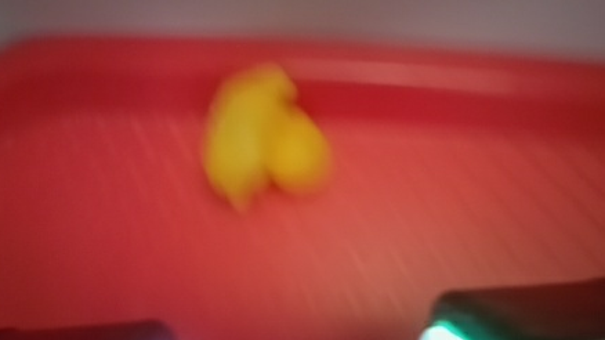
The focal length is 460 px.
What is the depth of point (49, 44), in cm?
13.5
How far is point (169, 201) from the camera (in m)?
0.130
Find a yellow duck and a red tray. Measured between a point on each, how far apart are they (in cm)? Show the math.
Yellow duck: at (263, 140), depth ~ 12.2 cm
Red tray: at (54, 205), depth ~ 13.0 cm
Offset across the image ~ 6.4 cm
Depth offset = 13.0 - 12.2 = 0.8 cm
Distance = sqrt(offset across the image**2 + depth offset**2) = sqrt(6.4**2 + 0.8**2) = 6.4 cm
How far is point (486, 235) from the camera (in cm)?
12.6
